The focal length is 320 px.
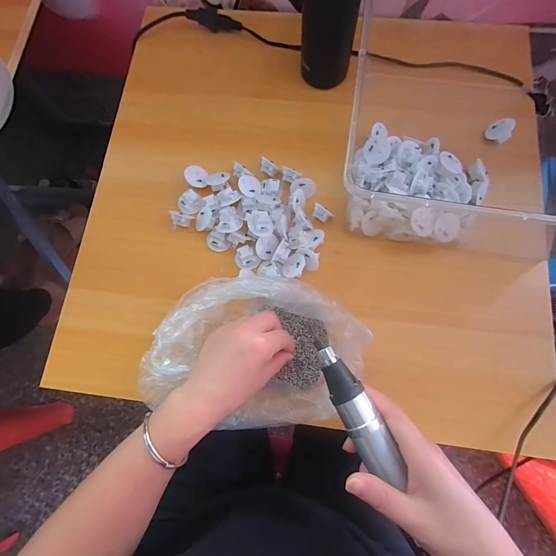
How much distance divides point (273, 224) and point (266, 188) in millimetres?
55

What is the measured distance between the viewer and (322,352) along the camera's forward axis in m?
0.280

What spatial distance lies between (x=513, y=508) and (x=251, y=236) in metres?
1.020

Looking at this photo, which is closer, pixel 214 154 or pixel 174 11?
pixel 214 154

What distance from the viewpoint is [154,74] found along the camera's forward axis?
1.637 ft

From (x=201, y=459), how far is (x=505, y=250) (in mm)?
480

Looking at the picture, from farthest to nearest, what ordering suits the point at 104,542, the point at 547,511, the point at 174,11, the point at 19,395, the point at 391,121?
the point at 19,395 > the point at 547,511 > the point at 174,11 > the point at 391,121 > the point at 104,542

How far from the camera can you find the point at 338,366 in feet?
0.908

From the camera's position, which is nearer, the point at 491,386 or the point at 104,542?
the point at 104,542

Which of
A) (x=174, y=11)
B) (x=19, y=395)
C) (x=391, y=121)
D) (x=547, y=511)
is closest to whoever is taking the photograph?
(x=391, y=121)

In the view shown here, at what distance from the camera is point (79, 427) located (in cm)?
86.0

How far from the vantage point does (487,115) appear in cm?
46.4

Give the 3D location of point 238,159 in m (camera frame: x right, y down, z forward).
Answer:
(-0.059, -0.177, 0.475)

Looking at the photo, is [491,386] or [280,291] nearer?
[280,291]

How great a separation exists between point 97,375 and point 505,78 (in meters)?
0.716

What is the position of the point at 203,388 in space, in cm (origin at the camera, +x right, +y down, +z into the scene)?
(-6.6, 9.8, 28.2)

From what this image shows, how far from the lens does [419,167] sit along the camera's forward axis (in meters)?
0.391

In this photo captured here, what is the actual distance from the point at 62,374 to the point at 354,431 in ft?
1.158

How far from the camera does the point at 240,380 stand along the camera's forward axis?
0.287 m

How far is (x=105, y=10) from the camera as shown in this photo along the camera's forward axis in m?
0.606

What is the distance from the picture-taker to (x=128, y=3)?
580 millimetres

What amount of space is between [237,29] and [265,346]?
1.724ft

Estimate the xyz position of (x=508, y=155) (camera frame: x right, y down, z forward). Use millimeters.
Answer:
(321, -170, 444)
